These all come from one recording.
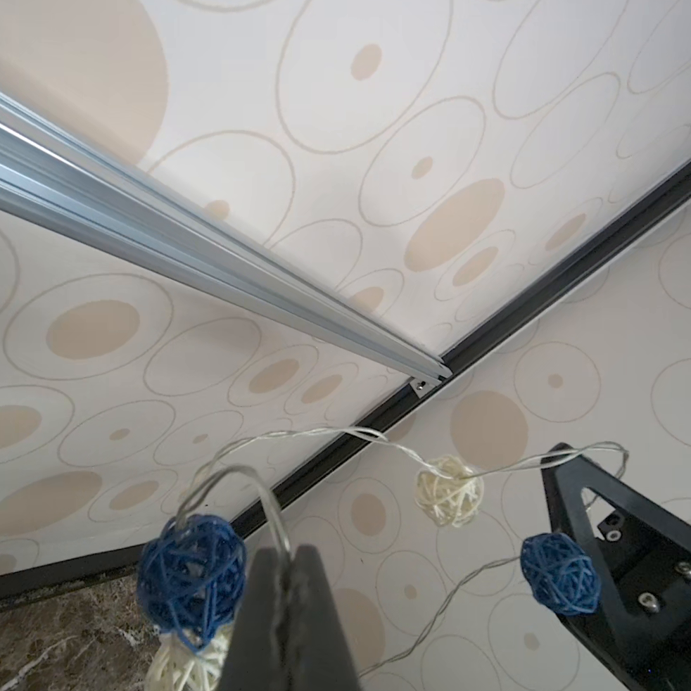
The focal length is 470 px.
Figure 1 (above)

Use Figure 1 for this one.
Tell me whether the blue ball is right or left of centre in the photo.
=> right
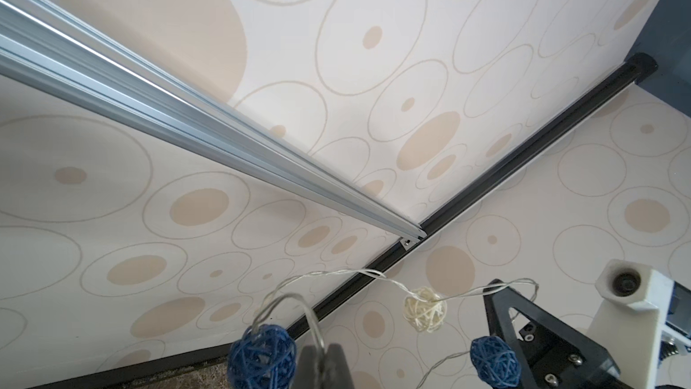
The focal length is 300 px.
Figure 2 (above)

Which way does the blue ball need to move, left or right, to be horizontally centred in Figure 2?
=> left
